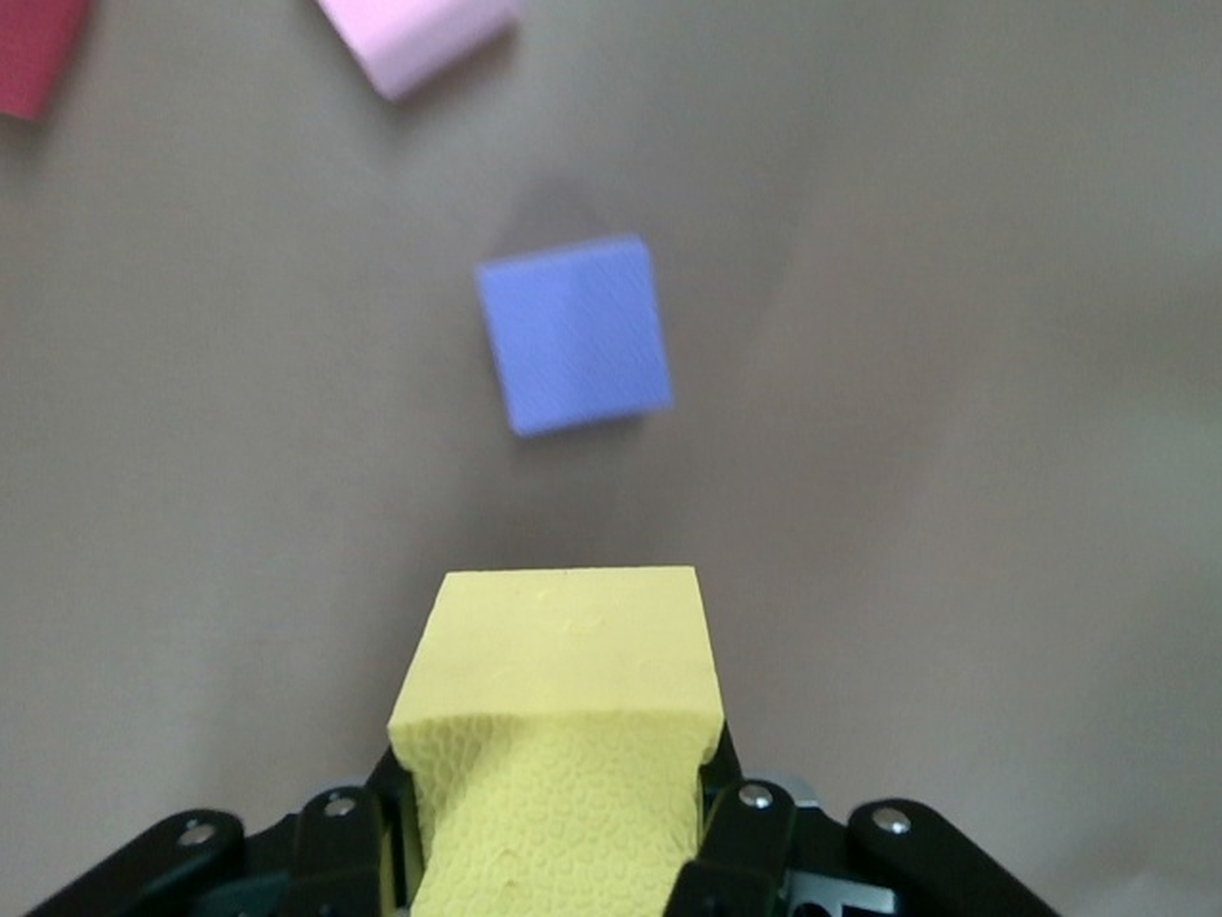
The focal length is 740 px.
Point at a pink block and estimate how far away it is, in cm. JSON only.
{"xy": [401, 39], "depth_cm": 24.7}
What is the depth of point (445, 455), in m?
0.33
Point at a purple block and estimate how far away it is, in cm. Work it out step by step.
Location: (569, 314)
Edge pixels: (559, 250), (593, 420)
Size in pixels = sqrt((593 - 559)**2 + (420 - 250)**2) = 173 px
Actual size ~ 6.2 cm
Depth = focal length * actual size / size in pixels = 740 * 6.2 / 173 = 26.5 cm
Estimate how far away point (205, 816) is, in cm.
10.9
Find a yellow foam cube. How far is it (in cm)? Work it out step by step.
Location: (558, 717)
Edge pixels: (392, 742), (715, 742)
Size in pixels = 715 - 392 = 323 px
Actual size ~ 5.3 cm
Depth = focal length * actual size / size in pixels = 740 * 5.3 / 323 = 12.1 cm
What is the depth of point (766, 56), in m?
0.30
